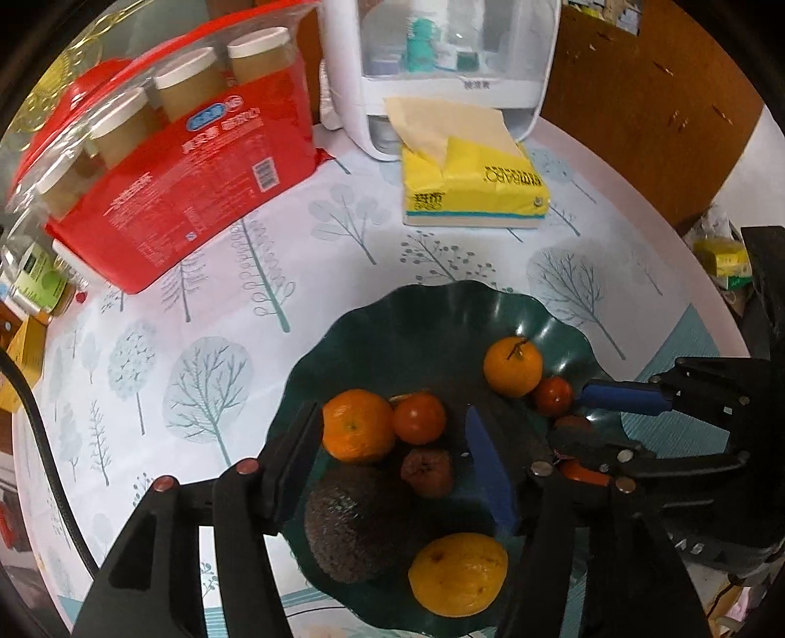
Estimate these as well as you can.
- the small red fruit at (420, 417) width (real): 0.029 meters
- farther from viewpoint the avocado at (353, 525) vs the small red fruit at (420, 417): the small red fruit
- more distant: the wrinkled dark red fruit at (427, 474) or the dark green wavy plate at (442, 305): the dark green wavy plate
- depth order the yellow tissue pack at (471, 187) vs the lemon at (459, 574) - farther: the yellow tissue pack
